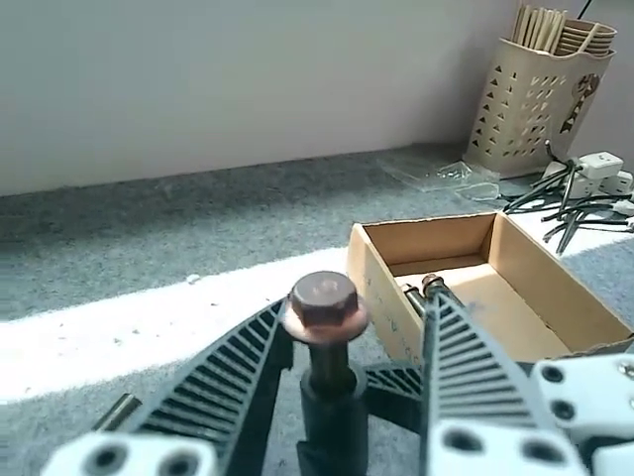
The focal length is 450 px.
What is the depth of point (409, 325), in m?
0.294
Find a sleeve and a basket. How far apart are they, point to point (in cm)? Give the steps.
Sleeve: at (332, 421), depth ≈ 11.8 cm
Basket: at (540, 94), depth ≈ 53.1 cm
Gap across the image ≈ 33.9 cm
Depth gap = 53.1 - 11.8 = 41.3 cm
Total distance = sqrt(gap across the image^2 + depth gap^2) = sqrt(33.9^2 + 41.3^2) = 53.4 cm
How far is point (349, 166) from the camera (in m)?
0.568
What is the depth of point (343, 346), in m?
0.110
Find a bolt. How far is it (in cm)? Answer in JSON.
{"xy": [326, 302], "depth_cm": 10.5}
